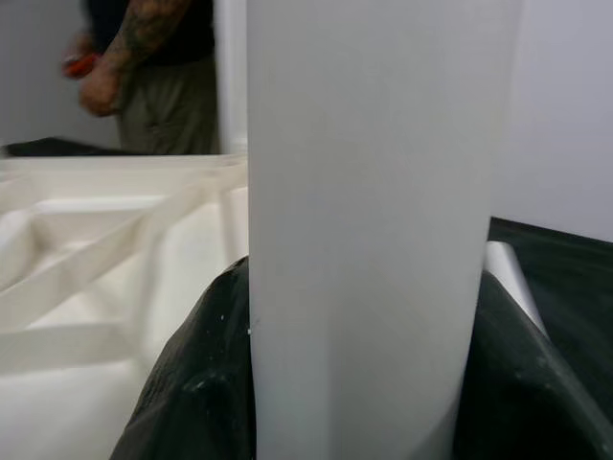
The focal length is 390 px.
sensor-to-point (173,121) distance (m)	0.948
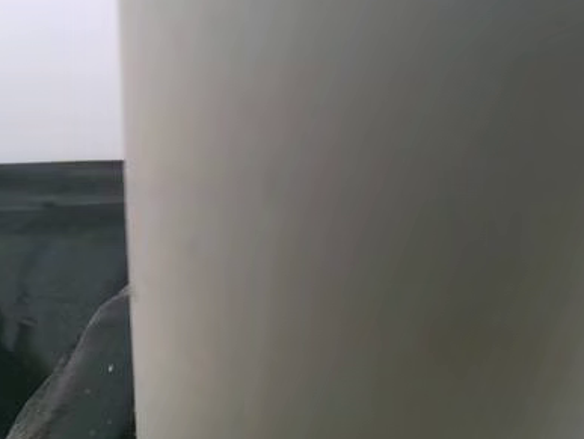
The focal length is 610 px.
sensor-to-point (559,49) distance (m)	0.044
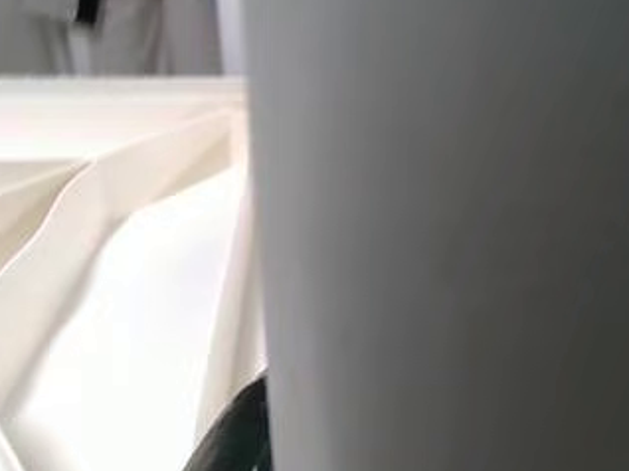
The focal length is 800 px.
sensor-to-point (410,62) distance (m)	0.052
